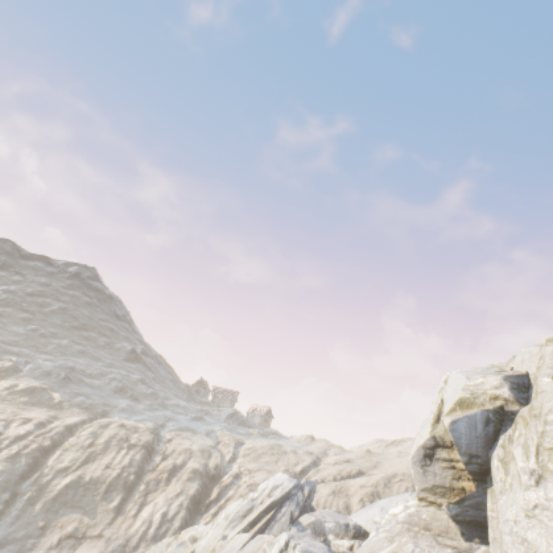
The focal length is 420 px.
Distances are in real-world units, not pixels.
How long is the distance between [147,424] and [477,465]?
45323 millimetres

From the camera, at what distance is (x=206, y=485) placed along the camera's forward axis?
1760 inches

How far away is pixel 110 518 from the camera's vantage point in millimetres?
37025

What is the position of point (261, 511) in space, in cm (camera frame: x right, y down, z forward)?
(-99, 1665, 3084)

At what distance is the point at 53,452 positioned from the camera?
44675mm

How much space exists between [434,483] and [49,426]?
42.3m

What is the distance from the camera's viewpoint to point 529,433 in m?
19.9

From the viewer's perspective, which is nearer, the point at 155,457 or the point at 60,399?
the point at 155,457

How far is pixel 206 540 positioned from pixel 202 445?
21717 mm

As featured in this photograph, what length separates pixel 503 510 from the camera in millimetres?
19132

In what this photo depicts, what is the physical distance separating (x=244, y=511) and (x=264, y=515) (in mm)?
2347

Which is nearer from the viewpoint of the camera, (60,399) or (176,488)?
(176,488)

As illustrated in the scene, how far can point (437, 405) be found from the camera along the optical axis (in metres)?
28.3

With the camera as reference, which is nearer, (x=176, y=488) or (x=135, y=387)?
(x=176, y=488)

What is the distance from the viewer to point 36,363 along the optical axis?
65538mm

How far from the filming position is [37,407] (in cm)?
5321

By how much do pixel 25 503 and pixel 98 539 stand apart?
6.92m

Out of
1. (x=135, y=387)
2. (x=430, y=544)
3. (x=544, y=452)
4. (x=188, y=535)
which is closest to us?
(x=544, y=452)

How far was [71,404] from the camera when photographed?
57343mm

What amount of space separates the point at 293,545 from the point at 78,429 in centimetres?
3618

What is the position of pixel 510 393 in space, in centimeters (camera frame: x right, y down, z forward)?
(1232, 616, 2232)

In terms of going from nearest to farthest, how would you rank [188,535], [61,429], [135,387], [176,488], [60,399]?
[188,535]
[176,488]
[61,429]
[60,399]
[135,387]

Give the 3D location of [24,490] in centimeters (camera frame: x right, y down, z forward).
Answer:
(-2159, 1829, 3753)
